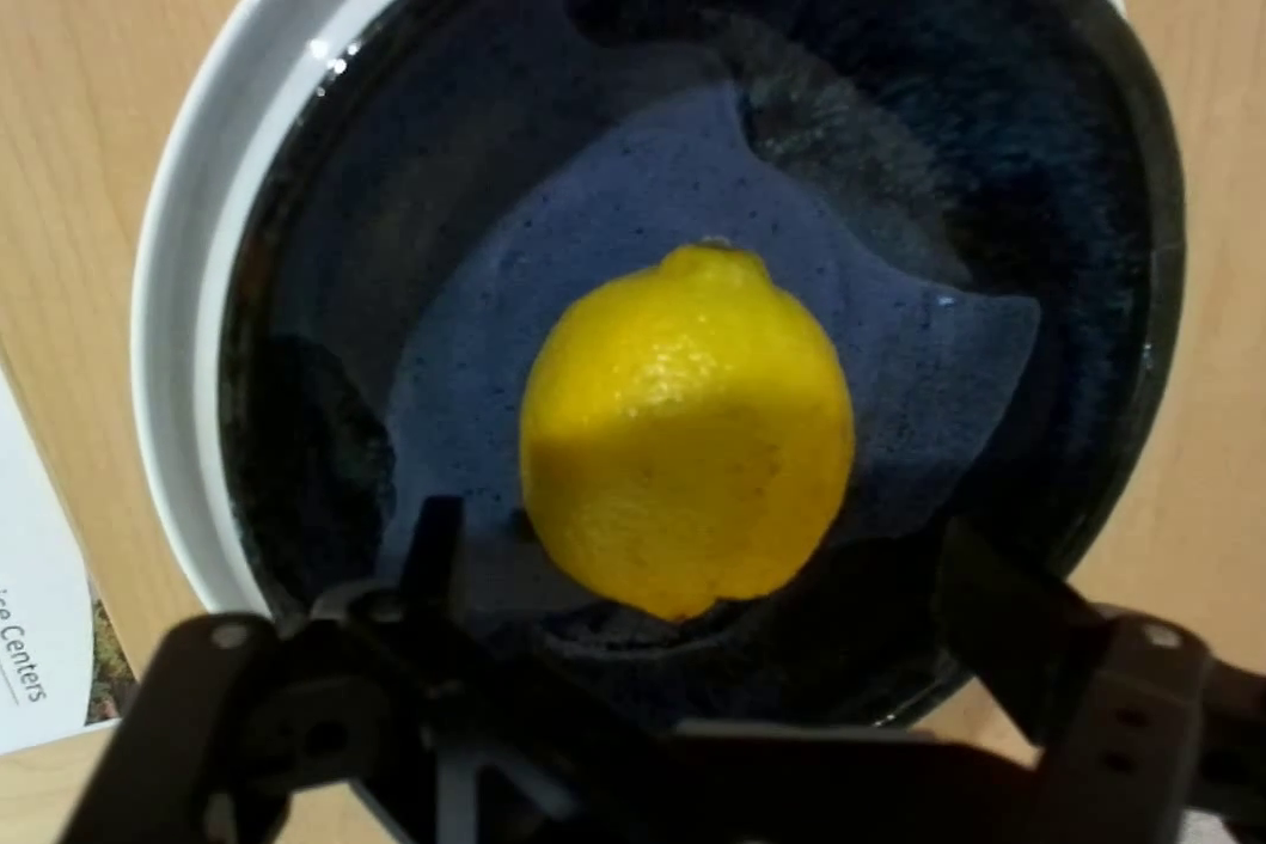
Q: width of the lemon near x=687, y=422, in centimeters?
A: Around 7.1 cm across.
